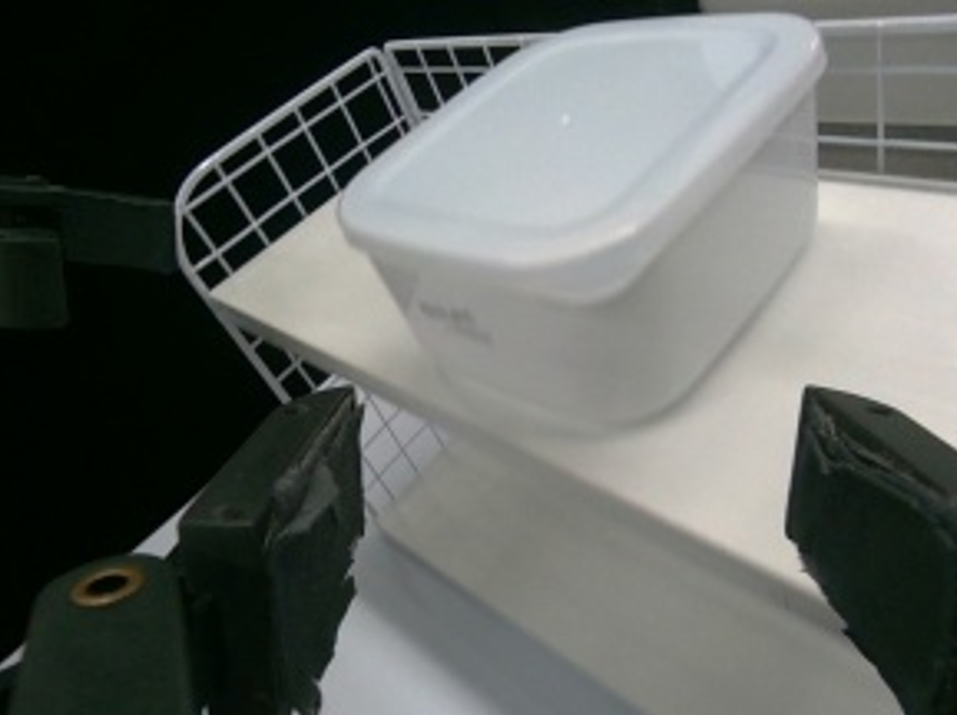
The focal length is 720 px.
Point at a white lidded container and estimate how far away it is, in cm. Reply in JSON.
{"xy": [594, 200], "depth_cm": 17.1}
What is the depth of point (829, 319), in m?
0.208
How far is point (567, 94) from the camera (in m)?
0.218
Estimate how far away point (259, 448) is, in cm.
8.4
